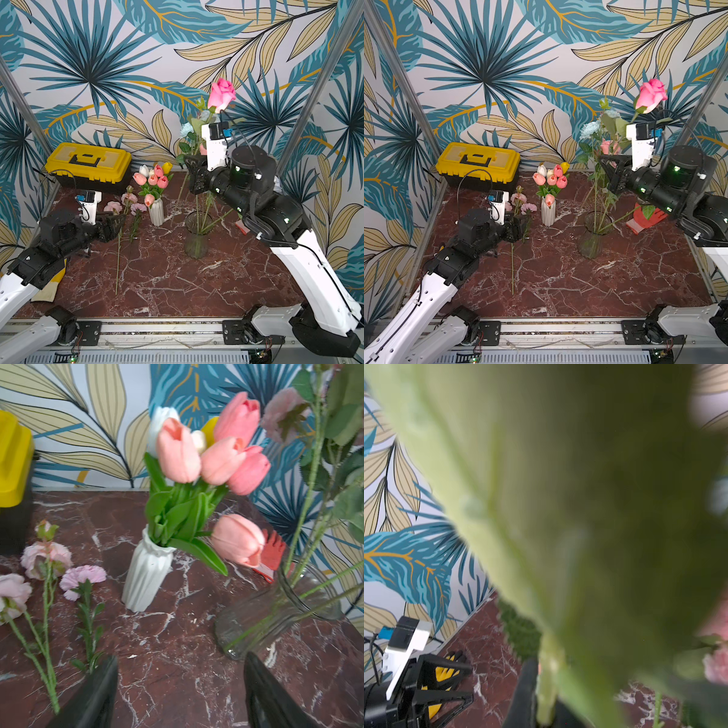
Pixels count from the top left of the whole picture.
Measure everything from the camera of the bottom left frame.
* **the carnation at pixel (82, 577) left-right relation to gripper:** left
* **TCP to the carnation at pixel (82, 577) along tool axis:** 8.9 in
